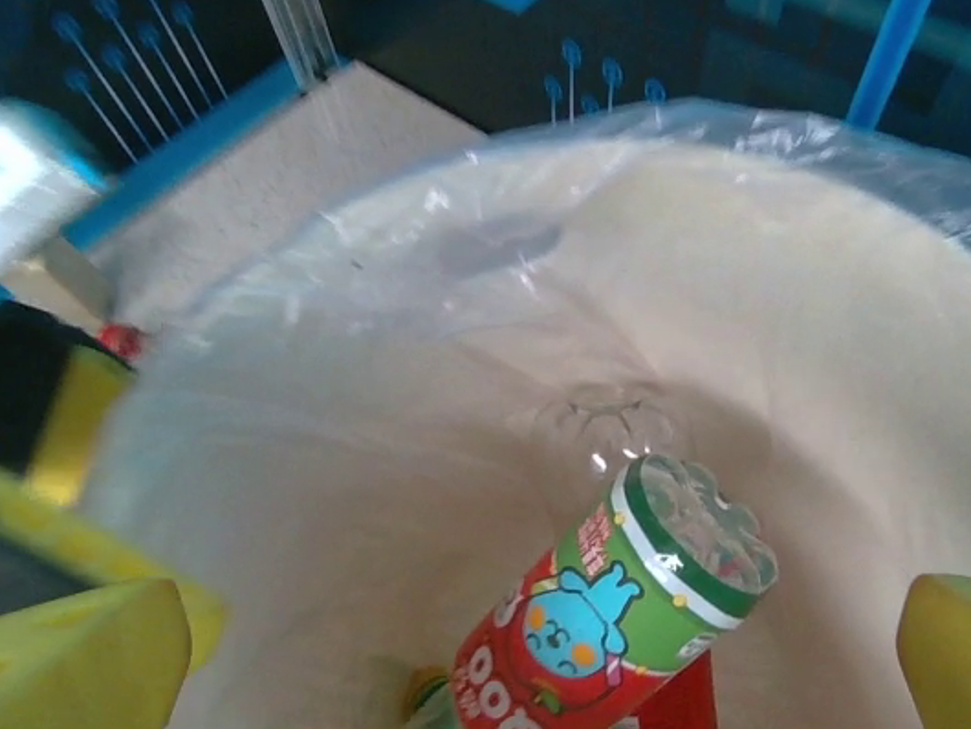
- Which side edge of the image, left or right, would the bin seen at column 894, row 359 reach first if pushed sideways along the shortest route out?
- Right
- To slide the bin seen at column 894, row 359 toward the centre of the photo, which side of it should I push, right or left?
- Right
